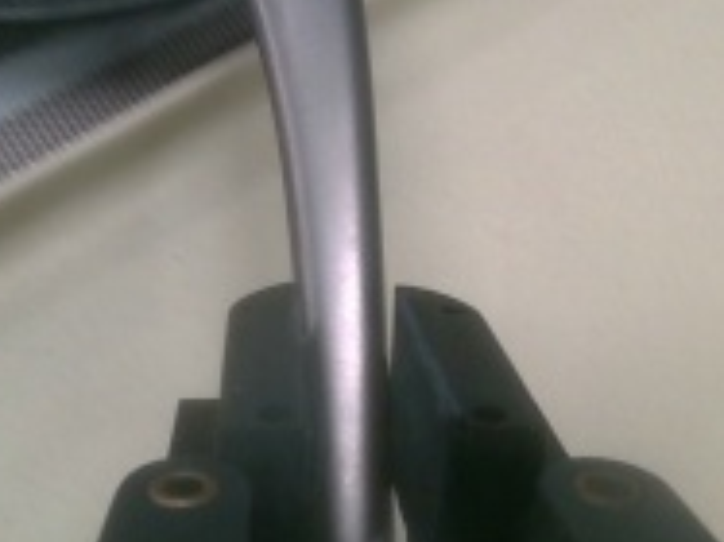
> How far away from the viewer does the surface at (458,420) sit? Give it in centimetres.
about 7.6 cm
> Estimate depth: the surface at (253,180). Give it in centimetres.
about 16.1 cm
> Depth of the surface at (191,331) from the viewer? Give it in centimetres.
about 15.0 cm
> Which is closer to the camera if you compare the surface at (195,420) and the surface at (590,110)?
the surface at (195,420)
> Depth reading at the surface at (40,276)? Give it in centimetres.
about 14.7 cm
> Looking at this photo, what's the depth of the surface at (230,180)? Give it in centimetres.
about 16.0 cm
